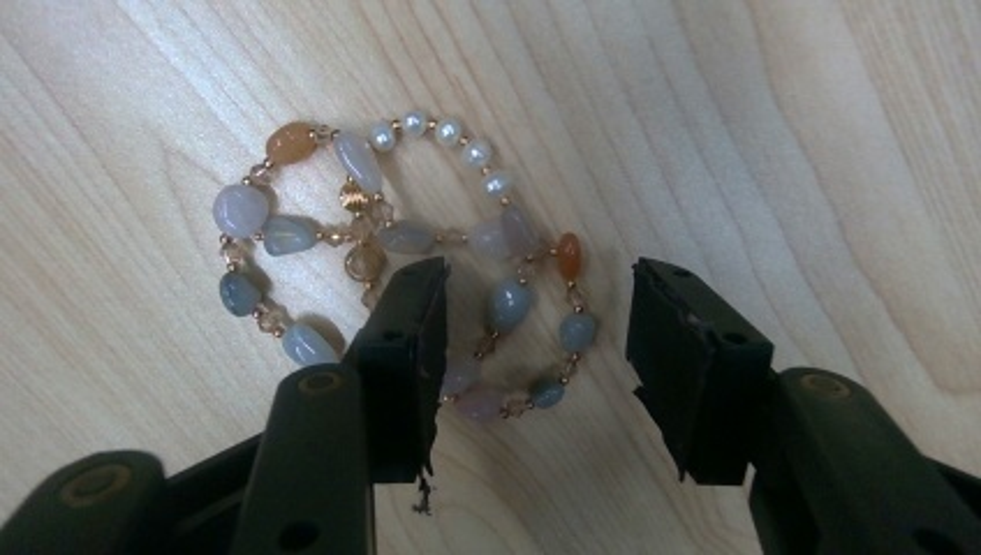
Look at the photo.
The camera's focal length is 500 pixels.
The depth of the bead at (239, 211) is 10.5 centimetres.
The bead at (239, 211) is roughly 1.1 centimetres across.
